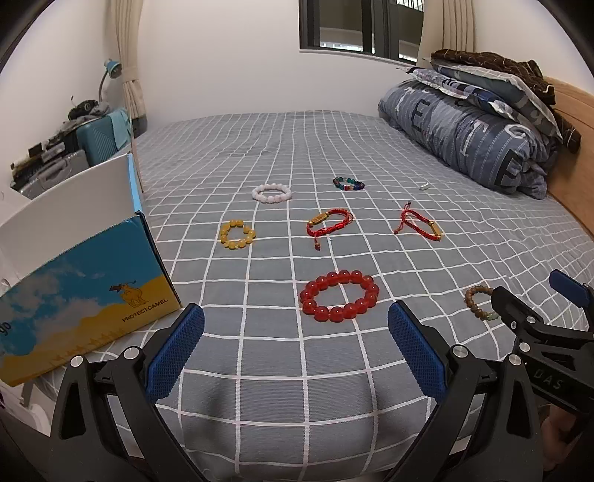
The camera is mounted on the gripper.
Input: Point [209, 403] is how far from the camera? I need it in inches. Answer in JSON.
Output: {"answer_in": 5.1}
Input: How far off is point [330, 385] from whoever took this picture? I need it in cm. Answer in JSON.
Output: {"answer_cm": 14.3}
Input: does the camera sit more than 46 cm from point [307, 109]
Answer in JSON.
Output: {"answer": true}
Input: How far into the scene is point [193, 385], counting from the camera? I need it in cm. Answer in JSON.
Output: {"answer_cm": 13.9}
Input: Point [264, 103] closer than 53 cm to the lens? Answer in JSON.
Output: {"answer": false}
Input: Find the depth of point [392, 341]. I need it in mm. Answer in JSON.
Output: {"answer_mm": 172}
